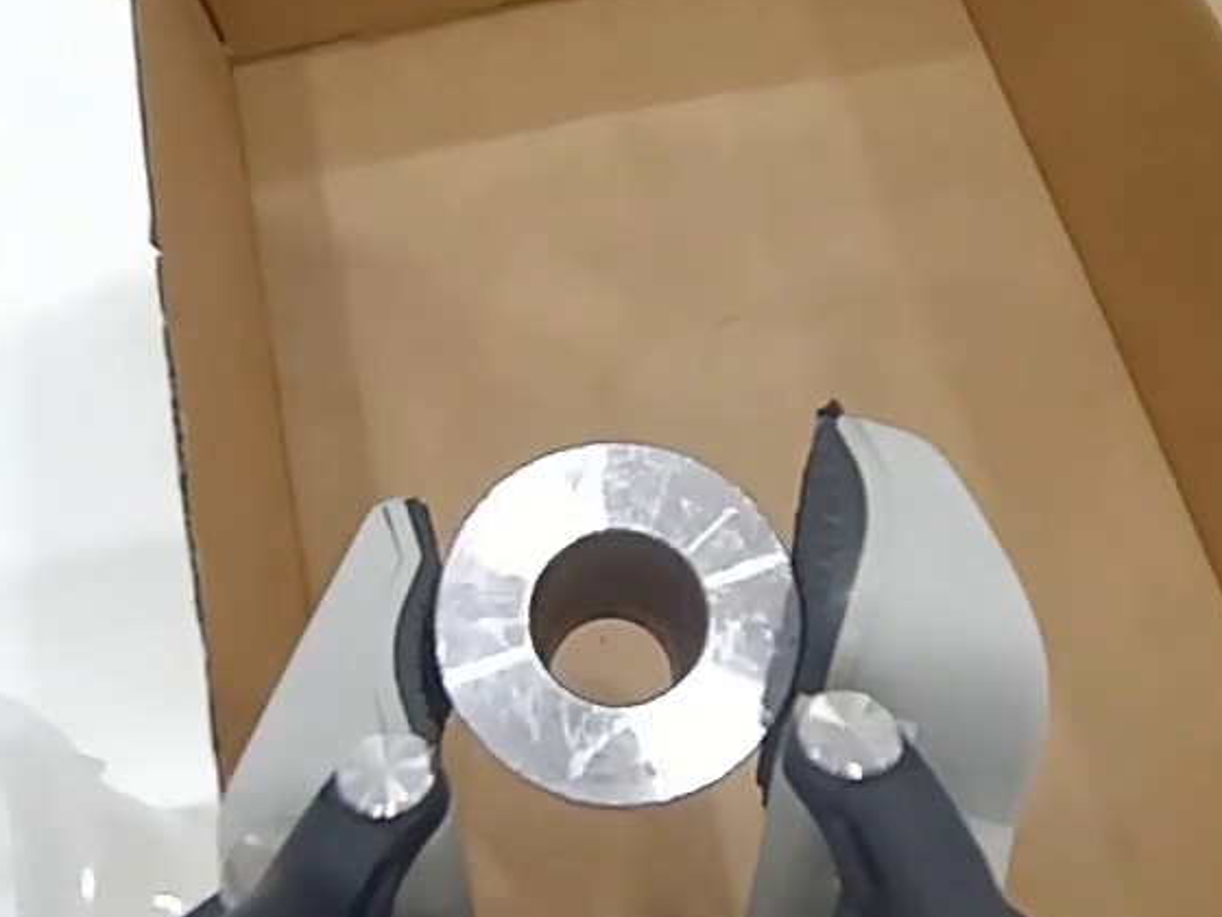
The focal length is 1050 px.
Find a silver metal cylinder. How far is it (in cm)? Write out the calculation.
Position in the image: (721, 599)
Endpoints: (615, 444), (615, 804)
Span in pixels = 804 − 444 = 360 px
Physical span ≈ 3.9 cm
Depth = focal length × physical span / span in pixels = 1050 × 3.9 / 360 = 11.4 cm
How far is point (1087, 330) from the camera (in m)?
0.252
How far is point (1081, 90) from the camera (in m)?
0.245
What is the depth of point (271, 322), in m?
0.248
